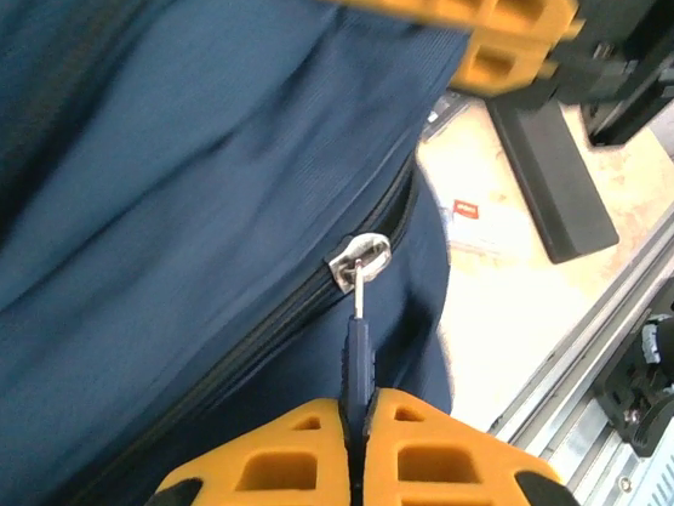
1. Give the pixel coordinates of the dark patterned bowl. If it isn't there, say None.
None
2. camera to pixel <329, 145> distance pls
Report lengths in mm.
100
